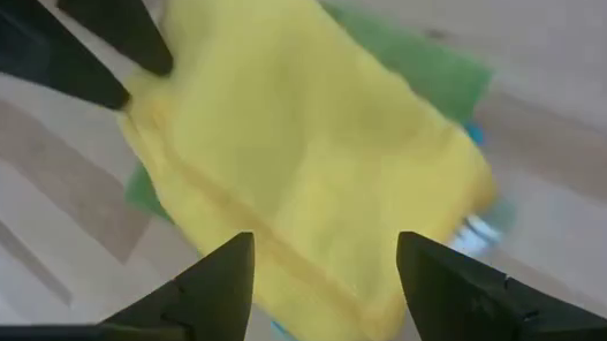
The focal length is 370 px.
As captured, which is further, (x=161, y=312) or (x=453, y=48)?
(x=453, y=48)

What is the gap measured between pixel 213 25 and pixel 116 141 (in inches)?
6.23

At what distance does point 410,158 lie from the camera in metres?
0.18

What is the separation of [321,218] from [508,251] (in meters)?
0.10

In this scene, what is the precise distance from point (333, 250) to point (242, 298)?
0.303 feet

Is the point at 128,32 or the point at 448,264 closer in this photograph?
the point at 448,264

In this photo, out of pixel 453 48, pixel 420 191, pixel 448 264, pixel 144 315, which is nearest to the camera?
pixel 144 315

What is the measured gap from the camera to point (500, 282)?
0.07 metres

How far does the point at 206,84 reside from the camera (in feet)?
0.63

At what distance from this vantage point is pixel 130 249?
0.884ft

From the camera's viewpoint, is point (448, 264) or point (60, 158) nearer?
point (448, 264)

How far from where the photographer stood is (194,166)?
19.2 centimetres

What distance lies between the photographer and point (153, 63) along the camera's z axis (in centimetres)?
19.2

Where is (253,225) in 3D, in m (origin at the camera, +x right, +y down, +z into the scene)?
(-0.025, 0.028, 0.188)

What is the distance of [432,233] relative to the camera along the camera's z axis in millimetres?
168

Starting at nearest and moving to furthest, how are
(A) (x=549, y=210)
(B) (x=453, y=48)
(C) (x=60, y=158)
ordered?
(A) (x=549, y=210) < (B) (x=453, y=48) < (C) (x=60, y=158)

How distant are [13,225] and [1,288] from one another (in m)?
0.05

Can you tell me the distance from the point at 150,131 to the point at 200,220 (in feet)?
0.18

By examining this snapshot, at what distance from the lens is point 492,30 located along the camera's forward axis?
23.0 centimetres

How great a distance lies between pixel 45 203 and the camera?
309 millimetres

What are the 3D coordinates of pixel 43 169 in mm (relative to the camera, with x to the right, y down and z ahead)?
(-230, -1, 319)

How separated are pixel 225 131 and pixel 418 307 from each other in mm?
132

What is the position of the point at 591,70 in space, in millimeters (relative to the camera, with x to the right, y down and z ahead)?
(156, -54, 208)
